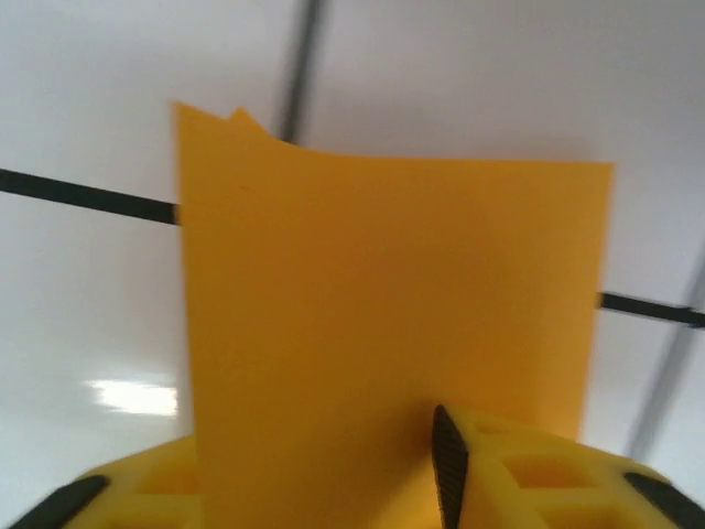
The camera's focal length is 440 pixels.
In this picture, how far from the camera is pixel x=514, y=44?
8.4 cm

Depth to pixel x=106, y=249, please.
8.3 cm

What is the distance between the camera and pixel x=528, y=501?
5.7 cm

What is the distance between pixel x=106, y=249 and pixel x=528, y=501, measured point to point?
8.2 cm

